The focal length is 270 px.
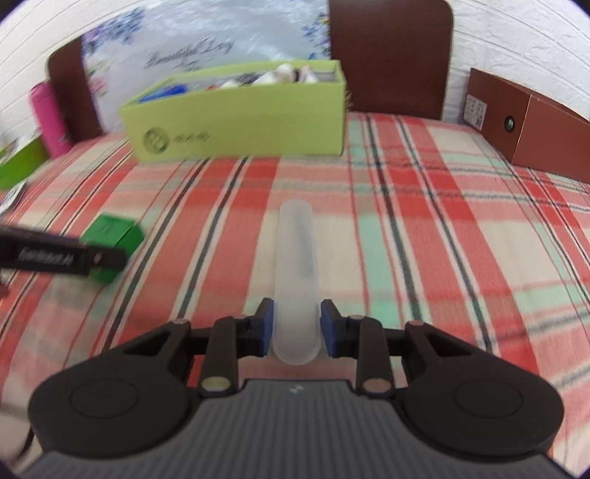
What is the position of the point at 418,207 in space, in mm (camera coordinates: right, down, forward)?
(115, -30, 240)

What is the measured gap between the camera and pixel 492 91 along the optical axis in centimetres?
30.3

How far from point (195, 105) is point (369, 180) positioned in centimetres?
20.7

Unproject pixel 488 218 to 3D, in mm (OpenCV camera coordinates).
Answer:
(193, -21, 227)

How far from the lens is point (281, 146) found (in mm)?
300

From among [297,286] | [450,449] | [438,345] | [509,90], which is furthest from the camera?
[509,90]

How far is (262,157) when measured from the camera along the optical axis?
309 mm

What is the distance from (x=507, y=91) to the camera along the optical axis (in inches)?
10.30

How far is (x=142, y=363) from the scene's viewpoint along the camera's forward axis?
5.8 centimetres

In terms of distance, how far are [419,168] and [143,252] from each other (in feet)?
0.97

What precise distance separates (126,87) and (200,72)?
0.18 meters

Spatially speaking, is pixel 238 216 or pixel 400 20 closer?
pixel 238 216

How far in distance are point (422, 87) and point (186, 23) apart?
0.42 meters

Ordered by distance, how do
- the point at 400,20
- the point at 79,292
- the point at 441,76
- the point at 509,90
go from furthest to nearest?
1. the point at 441,76
2. the point at 400,20
3. the point at 509,90
4. the point at 79,292

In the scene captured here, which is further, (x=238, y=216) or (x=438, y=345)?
(x=238, y=216)

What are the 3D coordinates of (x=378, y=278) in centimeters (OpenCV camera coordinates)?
(5.8, 2.7, 18.6)

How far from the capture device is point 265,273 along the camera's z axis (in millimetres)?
193

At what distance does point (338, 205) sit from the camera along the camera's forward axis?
24.6 cm

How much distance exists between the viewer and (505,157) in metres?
0.31

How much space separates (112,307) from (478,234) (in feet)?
1.03

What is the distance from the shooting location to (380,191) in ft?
0.85

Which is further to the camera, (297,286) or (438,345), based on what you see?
(297,286)

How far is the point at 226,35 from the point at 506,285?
49.9 cm
